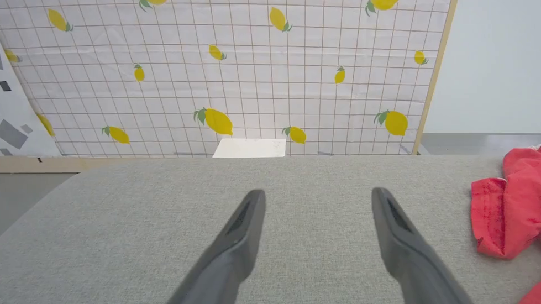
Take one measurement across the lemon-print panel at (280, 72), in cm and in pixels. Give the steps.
True span ≈ 127.2 cm
Endpoints: (15, 72), (432, 72)
Span in pixels = 432 - 15 = 417 px
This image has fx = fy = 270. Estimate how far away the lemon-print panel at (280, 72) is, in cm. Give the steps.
Depth = focal length × true span / span in pixels = 270 × 127.2 / 417 = 82.4 cm
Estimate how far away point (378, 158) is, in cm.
42.9
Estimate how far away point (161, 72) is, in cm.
79.2
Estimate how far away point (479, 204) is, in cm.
30.8
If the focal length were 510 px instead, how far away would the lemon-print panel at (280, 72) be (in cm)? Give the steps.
Depth = focal length × true span / span in pixels = 510 × 127.2 / 417 = 155.6 cm
